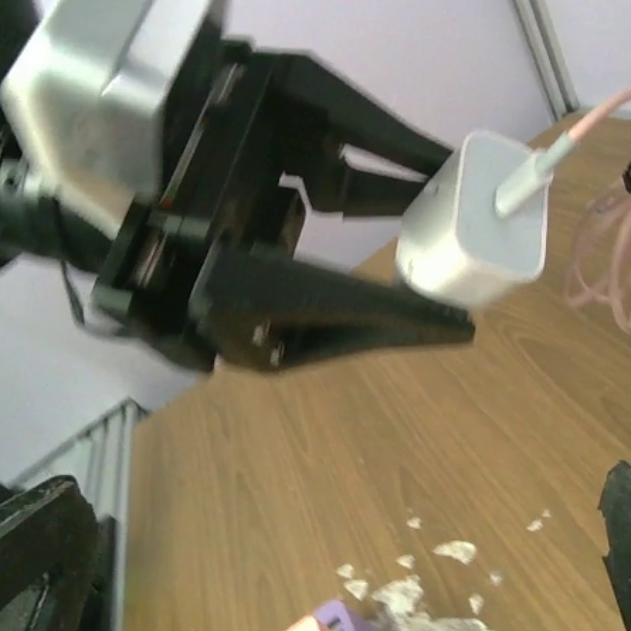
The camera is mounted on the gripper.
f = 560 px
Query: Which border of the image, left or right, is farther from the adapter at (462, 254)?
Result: Left
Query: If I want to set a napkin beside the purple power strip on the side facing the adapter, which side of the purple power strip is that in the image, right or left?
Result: Right
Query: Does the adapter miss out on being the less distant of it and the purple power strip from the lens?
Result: No
